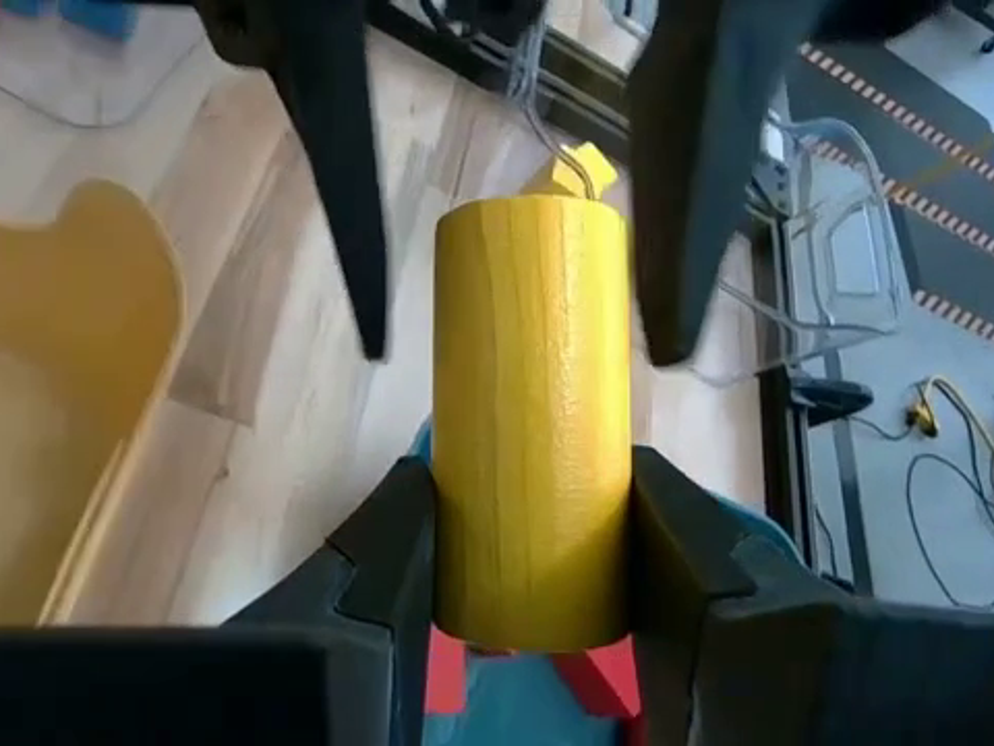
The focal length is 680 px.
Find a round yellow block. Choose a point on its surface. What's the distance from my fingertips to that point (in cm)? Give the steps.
Where the fingertips would meet: pixel (494, 494), depth ~ 10.9 cm
Round yellow block: pixel (533, 436), depth ~ 9.0 cm
Forward = object depth - fingertip depth = 9.0 - 10.9 = -1.9 cm
Right of the fingertips ~ 0.3 cm
Down from the fingertips ~ -1.1 cm
Total distance = sqrt(forward**2 + right**2 + down**2) = sqrt((-1.9)**2 + 0.3**2 + (-1.1)**2) = 2.2 cm
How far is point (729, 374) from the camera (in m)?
0.459
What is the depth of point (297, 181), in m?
0.366
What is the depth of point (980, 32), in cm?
392.8
